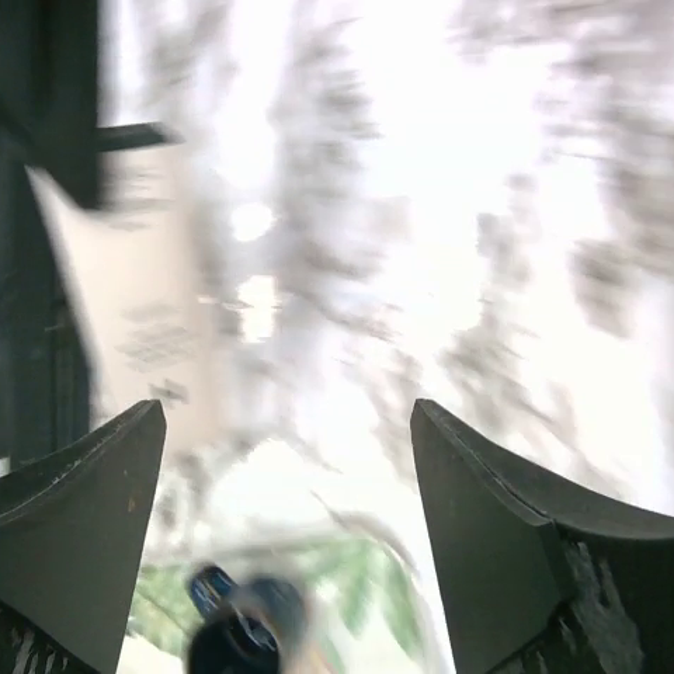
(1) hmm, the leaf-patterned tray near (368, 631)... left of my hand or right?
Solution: My answer: right.
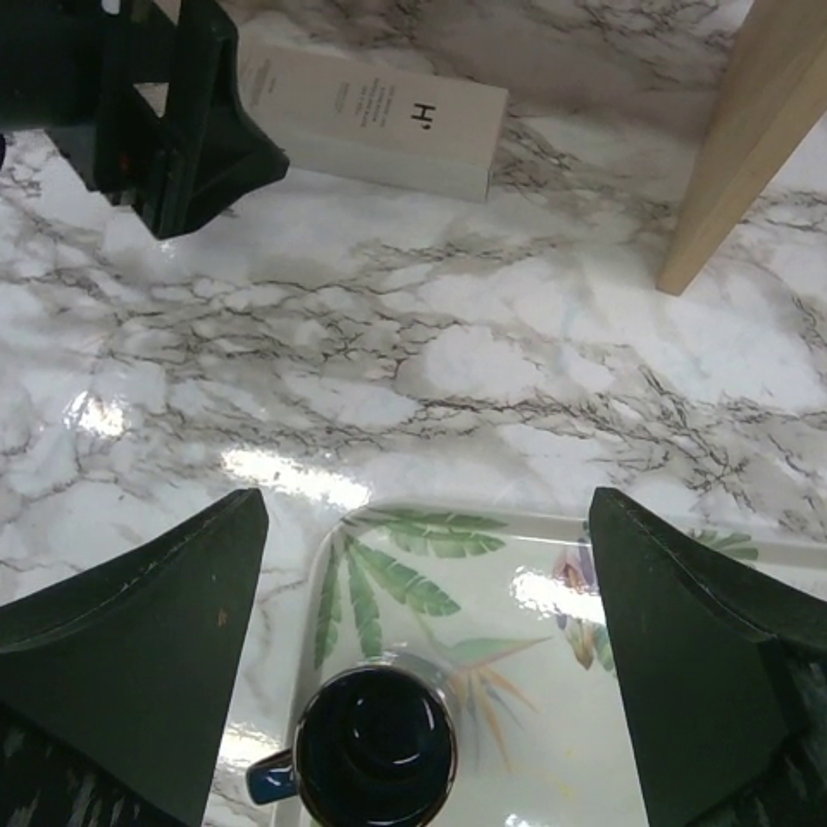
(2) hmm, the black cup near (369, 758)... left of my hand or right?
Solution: My answer: left.
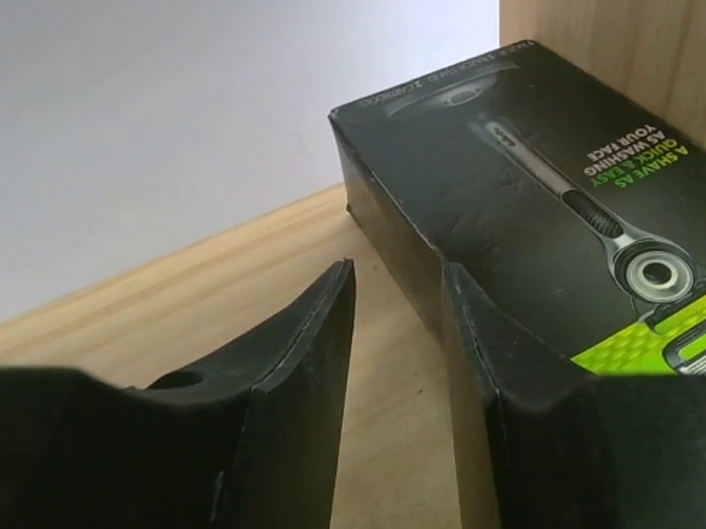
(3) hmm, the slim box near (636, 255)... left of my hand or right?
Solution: My answer: right.
